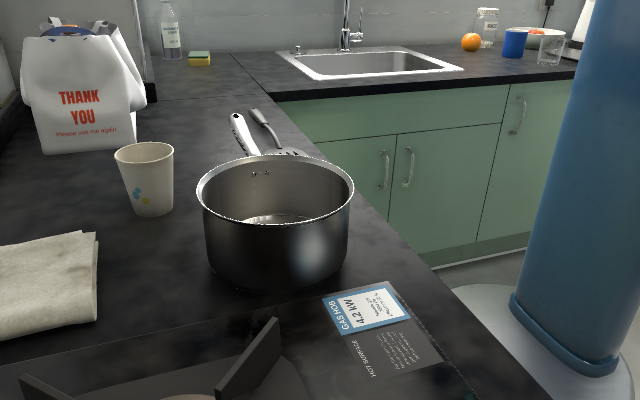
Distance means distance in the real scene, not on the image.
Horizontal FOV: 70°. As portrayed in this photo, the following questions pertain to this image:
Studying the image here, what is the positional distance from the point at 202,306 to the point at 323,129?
3.150 ft

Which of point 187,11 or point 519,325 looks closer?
point 519,325

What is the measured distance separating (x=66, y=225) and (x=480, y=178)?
1427 millimetres

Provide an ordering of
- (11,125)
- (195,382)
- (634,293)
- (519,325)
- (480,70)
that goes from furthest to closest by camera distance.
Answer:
1. (480,70)
2. (519,325)
3. (634,293)
4. (11,125)
5. (195,382)

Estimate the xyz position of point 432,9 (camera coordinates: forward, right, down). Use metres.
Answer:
(1.892, 0.470, -0.795)

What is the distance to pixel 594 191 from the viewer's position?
949 millimetres

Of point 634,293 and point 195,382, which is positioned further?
point 634,293

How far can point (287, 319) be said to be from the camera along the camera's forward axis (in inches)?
17.55

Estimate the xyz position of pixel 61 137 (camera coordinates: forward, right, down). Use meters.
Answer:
(0.802, -0.457, -0.111)

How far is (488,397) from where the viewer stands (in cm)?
38.1

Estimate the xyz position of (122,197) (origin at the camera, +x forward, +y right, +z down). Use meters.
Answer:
(0.676, -0.295, -0.004)

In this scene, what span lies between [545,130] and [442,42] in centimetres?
60.4

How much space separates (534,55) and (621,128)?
1.038 m

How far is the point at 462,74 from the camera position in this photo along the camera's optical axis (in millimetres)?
1455

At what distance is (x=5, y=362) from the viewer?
40.2 cm

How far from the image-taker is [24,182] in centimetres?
71.2

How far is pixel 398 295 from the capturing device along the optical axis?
48.1 cm

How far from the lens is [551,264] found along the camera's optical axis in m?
1.089

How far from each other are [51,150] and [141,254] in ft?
1.299

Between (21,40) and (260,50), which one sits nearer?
(21,40)

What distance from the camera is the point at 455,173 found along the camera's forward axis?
5.332 ft

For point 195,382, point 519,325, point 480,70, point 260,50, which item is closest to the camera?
point 195,382

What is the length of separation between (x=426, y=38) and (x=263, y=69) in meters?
0.849
